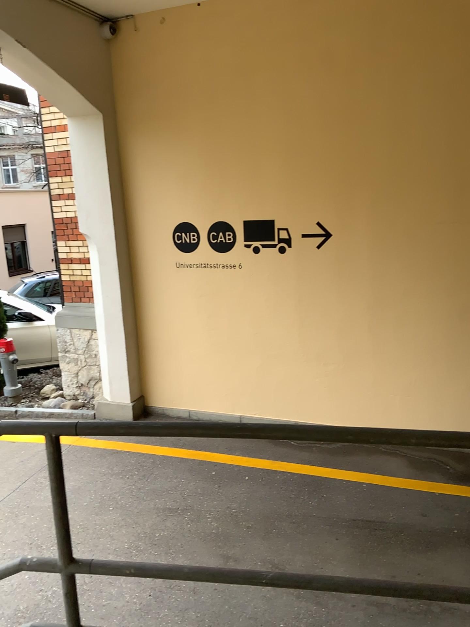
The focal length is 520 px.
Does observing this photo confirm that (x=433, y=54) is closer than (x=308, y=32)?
Yes

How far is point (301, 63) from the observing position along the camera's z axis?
4703 millimetres

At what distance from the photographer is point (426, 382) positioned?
4910 millimetres

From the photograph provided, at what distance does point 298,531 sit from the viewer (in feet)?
12.6

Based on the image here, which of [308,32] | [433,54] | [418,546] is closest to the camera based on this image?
[418,546]

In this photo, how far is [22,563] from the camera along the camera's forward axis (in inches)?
58.7

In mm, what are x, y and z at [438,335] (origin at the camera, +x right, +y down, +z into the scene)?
(1879, 266, 4785)

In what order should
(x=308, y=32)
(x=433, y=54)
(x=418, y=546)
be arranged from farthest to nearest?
1. (x=308, y=32)
2. (x=433, y=54)
3. (x=418, y=546)

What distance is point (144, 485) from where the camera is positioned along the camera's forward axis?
15.1 ft

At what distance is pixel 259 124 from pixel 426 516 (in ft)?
12.1

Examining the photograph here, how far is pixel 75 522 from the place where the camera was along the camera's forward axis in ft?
13.2

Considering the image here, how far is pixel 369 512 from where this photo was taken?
405 centimetres

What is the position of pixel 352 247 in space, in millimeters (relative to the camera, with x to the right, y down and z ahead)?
(1119, -559, 4910)

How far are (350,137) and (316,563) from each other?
138 inches

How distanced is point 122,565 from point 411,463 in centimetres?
373

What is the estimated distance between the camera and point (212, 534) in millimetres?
3855

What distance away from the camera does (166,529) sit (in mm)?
3932

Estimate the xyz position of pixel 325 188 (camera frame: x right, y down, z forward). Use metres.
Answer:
(0.86, -1.11, 4.88)

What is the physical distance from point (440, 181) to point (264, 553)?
3.33 metres

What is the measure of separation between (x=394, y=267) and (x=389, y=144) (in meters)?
1.09

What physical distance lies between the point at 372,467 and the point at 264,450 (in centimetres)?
98
